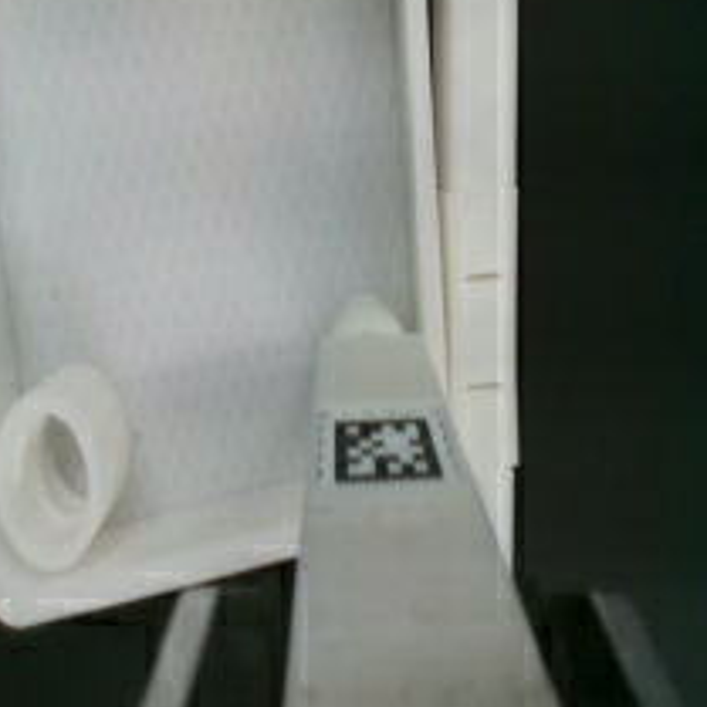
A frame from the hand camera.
**Question:** Given 8 cm, is point 258,387 nearer the camera than that?
A: No
B: Yes
**Answer:** A

**Question:** Quick one: depth of point 610,289?
A: 88.1 cm
B: 186.1 cm
C: 41.7 cm
D: 19.7 cm
**Answer:** D

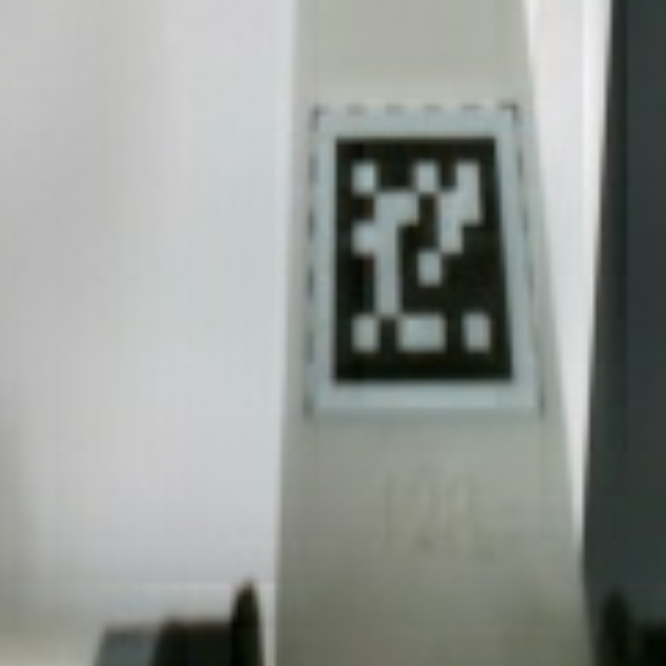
**Question:** Given 40 cm, is point 228,250 nearer the camera than that?
A: Yes
B: No
**Answer:** A

**Question:** Quick one: depth of point 613,85?
A: 6.8 cm
B: 27.1 cm
C: 13.6 cm
D: 3.4 cm
**Answer:** B

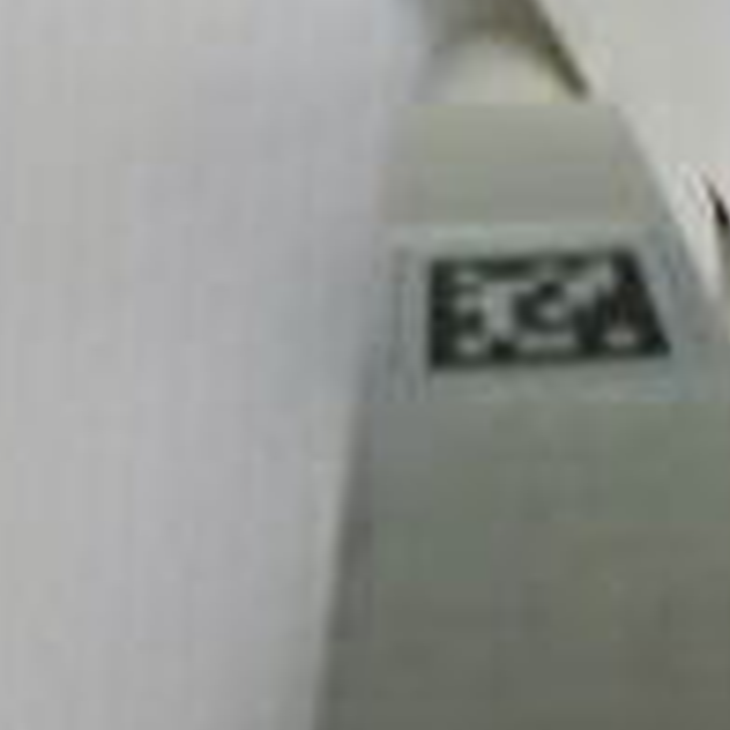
**Question:** Given 30 cm, is point 294,122 nearer the camera than that?
A: Yes
B: No
**Answer:** A

**Question:** Quick one: depth of point 33,718?
A: 31.9 cm
B: 20.6 cm
**Answer:** B

